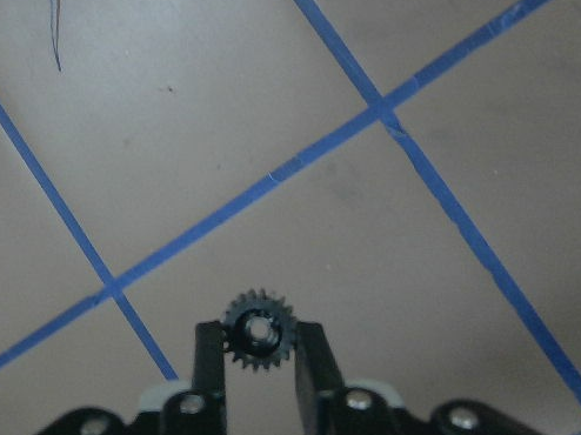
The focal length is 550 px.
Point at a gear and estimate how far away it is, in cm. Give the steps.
Position in the image: (259, 325)
Endpoints: (259, 292), (259, 366)
Size in pixels = 366 - 292 = 74 px
True size ≈ 2.1 cm
Distance from the camera = focal length × true size / size in pixels = 550 × 2.1 / 74 = 15.6 cm
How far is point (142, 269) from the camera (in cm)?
41.8
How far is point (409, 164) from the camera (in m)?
0.349
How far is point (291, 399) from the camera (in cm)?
39.5
